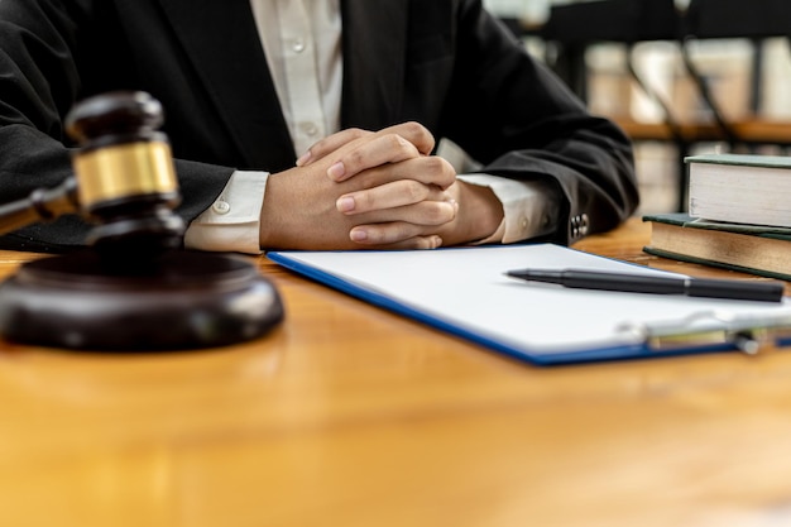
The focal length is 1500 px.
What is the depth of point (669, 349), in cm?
69.0
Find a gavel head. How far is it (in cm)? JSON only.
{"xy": [125, 173], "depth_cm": 67.2}
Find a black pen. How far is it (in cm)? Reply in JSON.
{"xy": [655, 284], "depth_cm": 76.5}
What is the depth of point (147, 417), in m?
0.615
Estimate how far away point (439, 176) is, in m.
0.992
